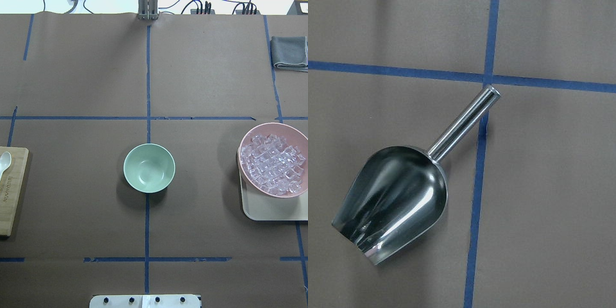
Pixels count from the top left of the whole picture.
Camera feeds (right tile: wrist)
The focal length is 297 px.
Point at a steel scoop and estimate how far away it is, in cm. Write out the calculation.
Location: (395, 202)
Opposite edges: (353, 242), (496, 89)
Span in pixels = √((496 − 353)² + (242 − 89)²) = 209 px
Physical span ≈ 23.4 cm
Distance = focal length × physical span / span in pixels = 297 × 23.4 / 209 = 33.3 cm
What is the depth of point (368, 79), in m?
0.348
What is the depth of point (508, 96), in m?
0.344
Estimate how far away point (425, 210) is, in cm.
32.3
